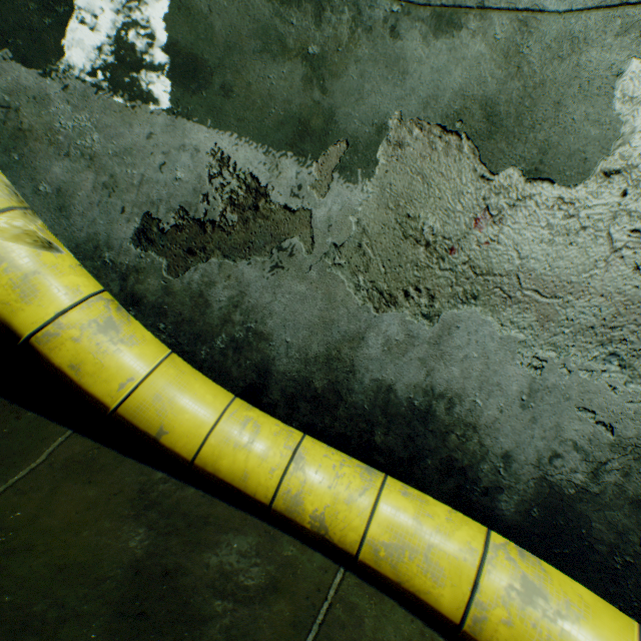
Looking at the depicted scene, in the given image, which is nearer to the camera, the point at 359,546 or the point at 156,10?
the point at 359,546

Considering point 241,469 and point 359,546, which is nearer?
point 359,546

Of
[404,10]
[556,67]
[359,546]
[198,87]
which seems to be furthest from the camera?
[198,87]

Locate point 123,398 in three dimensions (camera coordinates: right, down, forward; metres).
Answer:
(-0.93, 0.37, 1.52)

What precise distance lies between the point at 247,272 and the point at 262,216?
1.18 ft

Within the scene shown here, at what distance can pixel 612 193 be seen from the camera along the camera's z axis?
4.73ft

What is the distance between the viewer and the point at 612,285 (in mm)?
1426

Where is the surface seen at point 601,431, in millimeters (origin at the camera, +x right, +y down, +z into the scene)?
(1221, 481, 1393)

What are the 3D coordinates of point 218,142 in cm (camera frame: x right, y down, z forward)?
(-62, -109, 196)

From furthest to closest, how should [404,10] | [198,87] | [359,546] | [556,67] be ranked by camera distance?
1. [198,87]
2. [404,10]
3. [556,67]
4. [359,546]

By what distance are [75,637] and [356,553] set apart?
1076 millimetres

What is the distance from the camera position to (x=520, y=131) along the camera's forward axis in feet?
5.34

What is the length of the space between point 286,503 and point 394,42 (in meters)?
2.50

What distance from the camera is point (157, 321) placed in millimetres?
2078

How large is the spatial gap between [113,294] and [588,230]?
264 cm

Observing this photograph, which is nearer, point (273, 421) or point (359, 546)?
point (359, 546)

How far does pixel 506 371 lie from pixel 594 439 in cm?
43

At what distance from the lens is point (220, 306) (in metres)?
2.07

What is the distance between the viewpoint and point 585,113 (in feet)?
4.90

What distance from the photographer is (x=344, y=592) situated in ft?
4.80

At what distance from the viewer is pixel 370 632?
1349 mm

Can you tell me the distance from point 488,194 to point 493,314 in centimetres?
63

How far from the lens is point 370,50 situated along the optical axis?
5.92 feet
